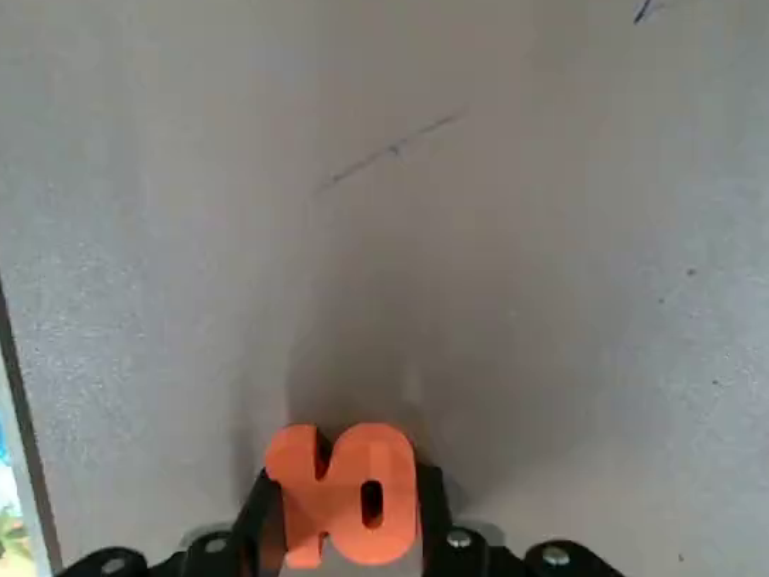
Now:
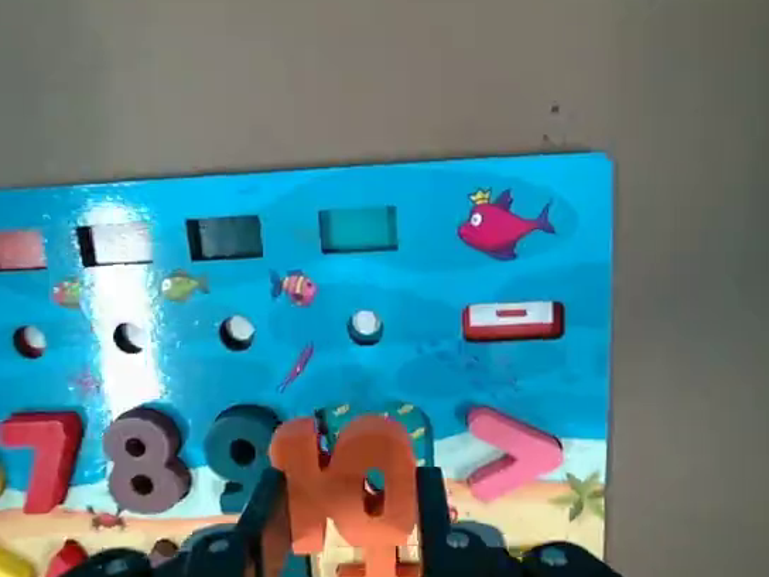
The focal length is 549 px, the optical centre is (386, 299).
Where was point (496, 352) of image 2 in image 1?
out of view
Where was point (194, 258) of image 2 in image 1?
out of view
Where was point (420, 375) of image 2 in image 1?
out of view
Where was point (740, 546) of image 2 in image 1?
out of view
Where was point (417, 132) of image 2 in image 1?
out of view
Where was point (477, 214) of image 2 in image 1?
out of view
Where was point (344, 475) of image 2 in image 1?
moved
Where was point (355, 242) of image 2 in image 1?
out of view
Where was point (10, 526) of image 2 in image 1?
out of view
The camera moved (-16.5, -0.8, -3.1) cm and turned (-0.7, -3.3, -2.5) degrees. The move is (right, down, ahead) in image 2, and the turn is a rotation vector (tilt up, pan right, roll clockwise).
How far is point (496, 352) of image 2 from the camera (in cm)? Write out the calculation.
Same point in image 1: out of view, so can't triangulate
Depth ≈ 18.4 cm
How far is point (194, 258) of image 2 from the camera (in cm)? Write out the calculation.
Same point in image 1: out of view, so can't triangulate
Depth ≈ 18.4 cm
